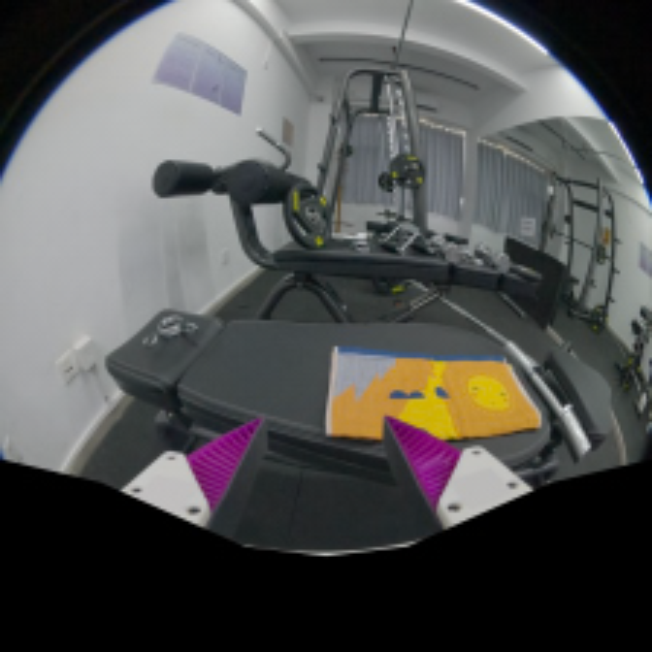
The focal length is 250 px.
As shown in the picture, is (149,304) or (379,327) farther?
(149,304)

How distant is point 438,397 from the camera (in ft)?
1.158

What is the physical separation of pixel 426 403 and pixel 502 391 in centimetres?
16.5

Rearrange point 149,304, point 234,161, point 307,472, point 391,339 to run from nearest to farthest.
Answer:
point 391,339, point 307,472, point 149,304, point 234,161

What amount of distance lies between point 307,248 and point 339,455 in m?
0.748

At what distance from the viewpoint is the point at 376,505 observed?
627mm

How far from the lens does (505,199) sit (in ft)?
11.919

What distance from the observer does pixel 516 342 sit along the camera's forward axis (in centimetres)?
159.5

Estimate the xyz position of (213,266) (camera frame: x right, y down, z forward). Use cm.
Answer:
(-77.3, -40.4, 160.5)

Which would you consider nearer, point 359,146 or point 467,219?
point 359,146

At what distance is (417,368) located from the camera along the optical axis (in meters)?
0.417

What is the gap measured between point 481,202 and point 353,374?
5144mm

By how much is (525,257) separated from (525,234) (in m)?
0.301

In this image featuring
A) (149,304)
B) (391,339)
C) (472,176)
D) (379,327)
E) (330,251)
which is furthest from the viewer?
(472,176)

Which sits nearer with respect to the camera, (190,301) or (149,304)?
(149,304)

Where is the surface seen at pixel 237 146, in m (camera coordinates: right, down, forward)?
(-0.671, -1.342, 1.480)

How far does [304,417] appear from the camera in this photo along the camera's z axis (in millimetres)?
325

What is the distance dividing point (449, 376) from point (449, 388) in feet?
0.107

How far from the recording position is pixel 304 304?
192.8cm

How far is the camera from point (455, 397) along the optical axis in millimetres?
353

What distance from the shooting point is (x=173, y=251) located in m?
1.139

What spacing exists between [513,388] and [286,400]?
0.405 m

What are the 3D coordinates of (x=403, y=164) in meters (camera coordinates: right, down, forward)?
(0.649, -1.357, 1.769)
